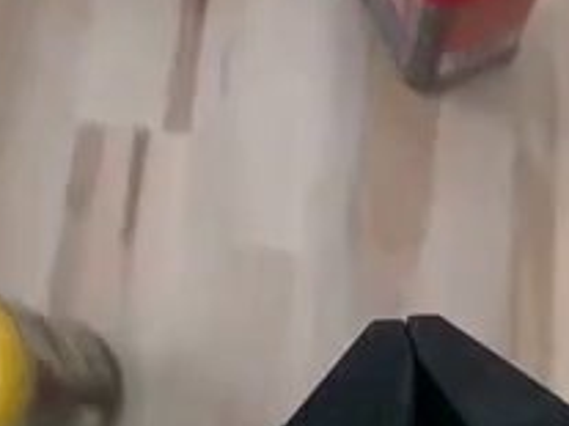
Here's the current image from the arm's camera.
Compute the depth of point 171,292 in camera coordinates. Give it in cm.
Its depth is about 31.6 centimetres.
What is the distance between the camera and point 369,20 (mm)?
Looks like 336 millimetres.
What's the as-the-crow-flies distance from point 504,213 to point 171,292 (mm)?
Looks like 121 millimetres.
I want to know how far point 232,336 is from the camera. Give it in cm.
31.1 centimetres or so.
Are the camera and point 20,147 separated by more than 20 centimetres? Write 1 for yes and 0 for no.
1
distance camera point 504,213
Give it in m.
I'd estimate 0.314 metres.
